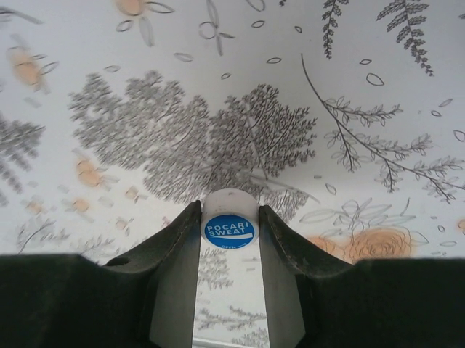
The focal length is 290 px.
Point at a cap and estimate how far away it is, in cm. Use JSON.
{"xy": [230, 221], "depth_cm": 13.4}
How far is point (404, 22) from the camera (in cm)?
10.8
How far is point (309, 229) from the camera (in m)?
0.17
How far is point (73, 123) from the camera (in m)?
0.14
